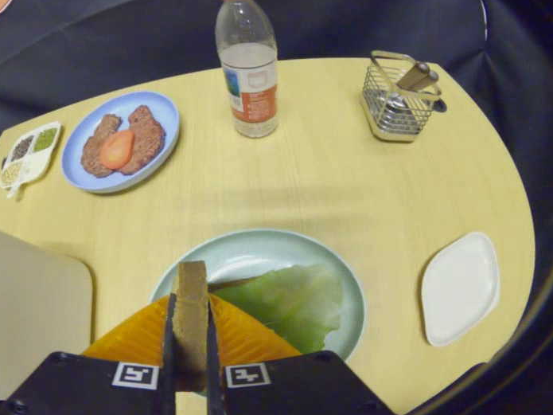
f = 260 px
* **the point at [207, 124] compared to the point at [133, 199], nearer:** The point at [133, 199].
* **depth reading for the point at [63, 138]:** 34 centimeters.
* **straight-line distance the point at [386, 131] to the point at [207, 124]:** 26 centimeters.
* **spatial distance the point at [33, 332] to the point at [63, 77]:** 65 centimeters.
* **estimated depth of the point at [33, 332]:** 11 centimeters.
